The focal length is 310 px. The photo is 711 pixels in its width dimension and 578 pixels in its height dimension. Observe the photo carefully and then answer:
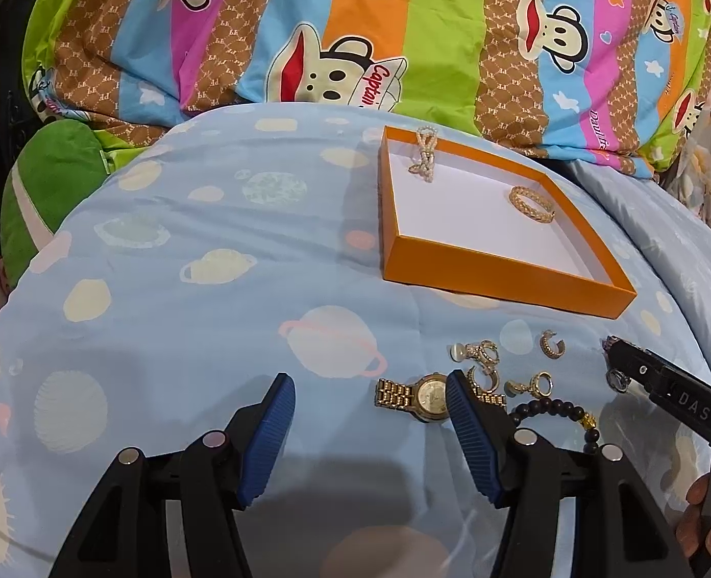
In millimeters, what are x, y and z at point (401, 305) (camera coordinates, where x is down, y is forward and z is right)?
(9, 166, 25)

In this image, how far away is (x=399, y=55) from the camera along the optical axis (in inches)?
15.69

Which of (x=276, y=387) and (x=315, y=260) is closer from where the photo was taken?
(x=276, y=387)

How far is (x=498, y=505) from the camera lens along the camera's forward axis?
0.06 m

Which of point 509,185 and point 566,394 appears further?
point 509,185

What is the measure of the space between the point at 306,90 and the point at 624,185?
0.60 meters

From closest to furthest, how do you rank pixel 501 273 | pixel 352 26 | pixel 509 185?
pixel 501 273, pixel 509 185, pixel 352 26

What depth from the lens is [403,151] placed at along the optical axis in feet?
1.01

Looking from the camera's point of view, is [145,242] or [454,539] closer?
[454,539]

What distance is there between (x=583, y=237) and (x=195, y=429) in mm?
335

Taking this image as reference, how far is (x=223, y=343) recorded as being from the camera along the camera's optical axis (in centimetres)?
13.4

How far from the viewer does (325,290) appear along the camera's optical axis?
0.17 metres

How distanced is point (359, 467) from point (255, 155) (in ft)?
0.87

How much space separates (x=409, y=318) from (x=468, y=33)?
54.4 cm

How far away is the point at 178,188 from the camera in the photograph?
0.706 ft

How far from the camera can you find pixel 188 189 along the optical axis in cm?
21.6

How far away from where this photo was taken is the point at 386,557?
82 mm

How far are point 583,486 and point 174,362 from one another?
159mm

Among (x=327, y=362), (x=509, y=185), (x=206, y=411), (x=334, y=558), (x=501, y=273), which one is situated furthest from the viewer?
(x=509, y=185)

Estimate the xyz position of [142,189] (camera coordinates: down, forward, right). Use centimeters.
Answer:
(-8.4, 20.9, -18.0)

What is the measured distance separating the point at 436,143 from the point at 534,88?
1.193 feet

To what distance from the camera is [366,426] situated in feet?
0.39

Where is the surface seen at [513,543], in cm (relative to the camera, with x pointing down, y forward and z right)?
(4.8, 3.9, 2.9)
